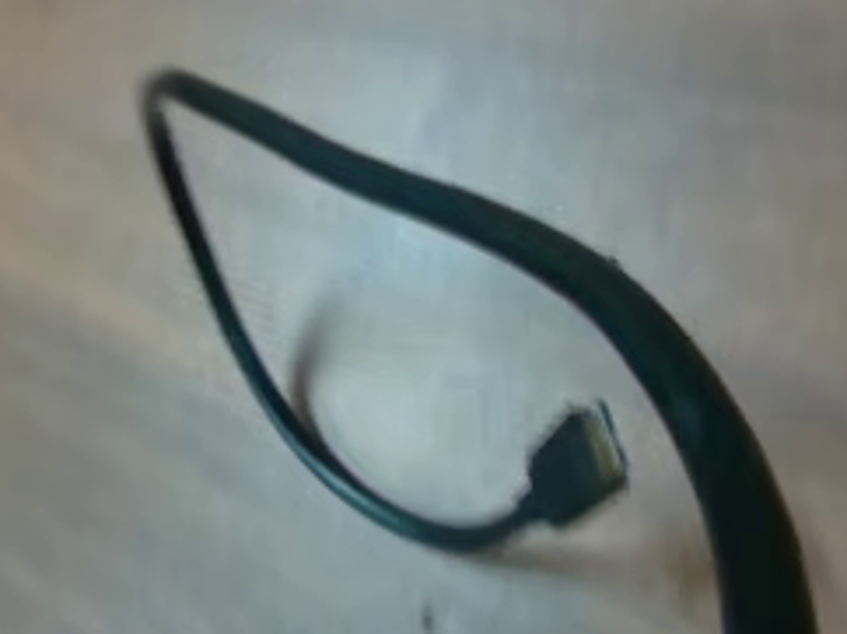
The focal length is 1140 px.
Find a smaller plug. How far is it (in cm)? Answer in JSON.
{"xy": [579, 467], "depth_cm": 23.2}
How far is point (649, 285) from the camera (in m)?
0.238
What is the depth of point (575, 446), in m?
0.234
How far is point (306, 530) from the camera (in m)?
0.265
